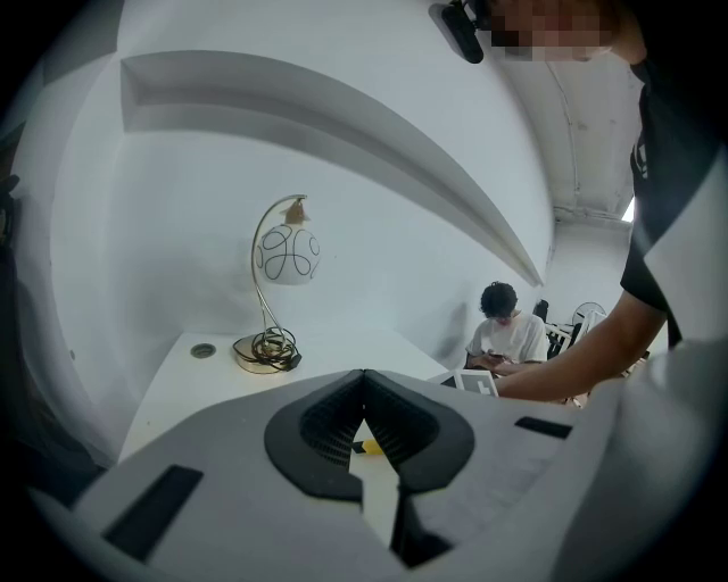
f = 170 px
closest to cam between the spot at (379, 285) and the spot at (225, 397)? -> Should be the spot at (225, 397).
does the spot at (428, 267) sit further than 30 centimetres away from the lens
(yes/no) -> yes
Is the spot at (421, 297) farther from the camera than the spot at (313, 315)? (yes/no) -> yes
Estimate the real-world distance between the spot at (379, 285) and the spot at (225, 397). [centimeters] No need to be exact. -> My estimate is 58 centimetres.
